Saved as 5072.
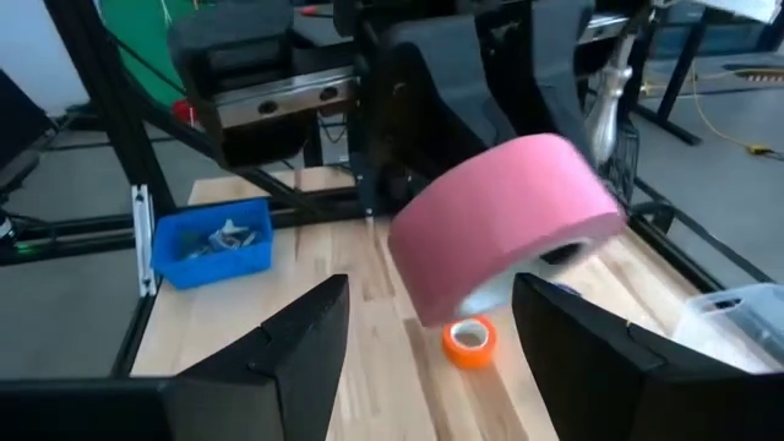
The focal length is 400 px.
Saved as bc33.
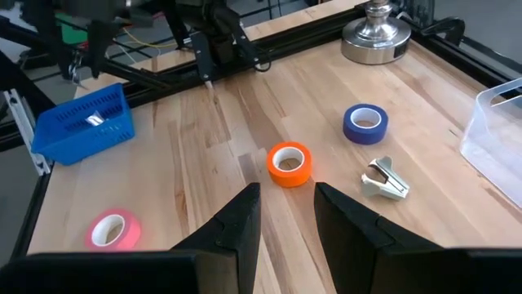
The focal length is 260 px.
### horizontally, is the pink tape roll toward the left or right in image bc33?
Left.

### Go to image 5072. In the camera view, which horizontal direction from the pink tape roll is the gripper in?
Left.

